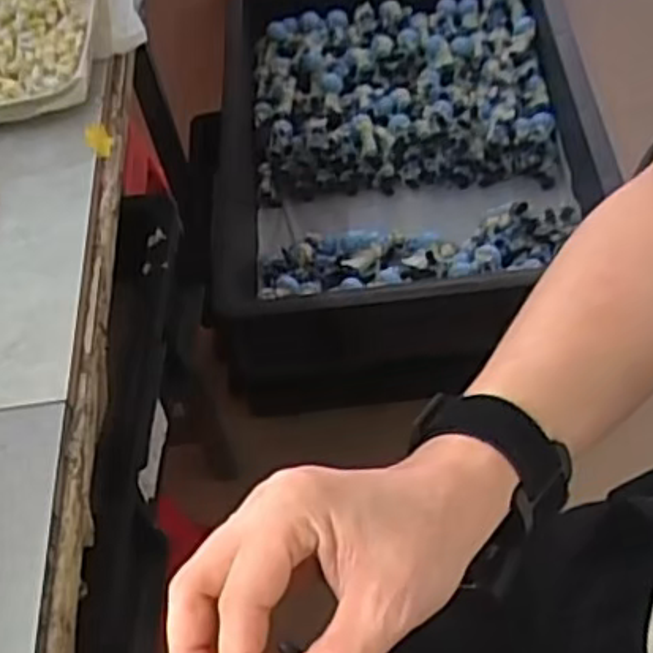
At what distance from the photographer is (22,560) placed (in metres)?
0.38

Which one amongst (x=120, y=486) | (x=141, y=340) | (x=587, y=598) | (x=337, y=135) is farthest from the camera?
(x=337, y=135)

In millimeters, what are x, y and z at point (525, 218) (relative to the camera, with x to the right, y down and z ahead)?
(208, -111, 955)

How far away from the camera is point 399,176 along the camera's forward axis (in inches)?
41.96

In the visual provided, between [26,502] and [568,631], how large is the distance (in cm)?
28.3

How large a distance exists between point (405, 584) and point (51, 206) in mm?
331

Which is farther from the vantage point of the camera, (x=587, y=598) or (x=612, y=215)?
(x=587, y=598)

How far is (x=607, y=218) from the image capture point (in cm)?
40.2

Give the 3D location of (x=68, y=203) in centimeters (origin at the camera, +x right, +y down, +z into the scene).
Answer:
(-14.9, -7.1, 51.2)

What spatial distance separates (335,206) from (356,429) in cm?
37.7

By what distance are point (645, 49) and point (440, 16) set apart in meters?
0.74

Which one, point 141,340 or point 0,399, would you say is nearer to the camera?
point 0,399

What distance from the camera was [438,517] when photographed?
29.5cm

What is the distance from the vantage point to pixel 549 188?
104.0 centimetres

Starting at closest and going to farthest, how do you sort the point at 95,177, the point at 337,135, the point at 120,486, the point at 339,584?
the point at 339,584, the point at 95,177, the point at 120,486, the point at 337,135

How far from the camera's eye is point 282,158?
1.06 m

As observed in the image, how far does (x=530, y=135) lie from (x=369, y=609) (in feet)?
2.79

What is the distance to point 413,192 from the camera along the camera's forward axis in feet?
3.50

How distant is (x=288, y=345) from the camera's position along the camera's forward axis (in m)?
0.88

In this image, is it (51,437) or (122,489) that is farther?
(122,489)

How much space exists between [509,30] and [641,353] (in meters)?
0.84

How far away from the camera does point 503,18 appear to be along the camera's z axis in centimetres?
114.3

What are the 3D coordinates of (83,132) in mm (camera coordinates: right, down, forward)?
(-147, -117, 538)
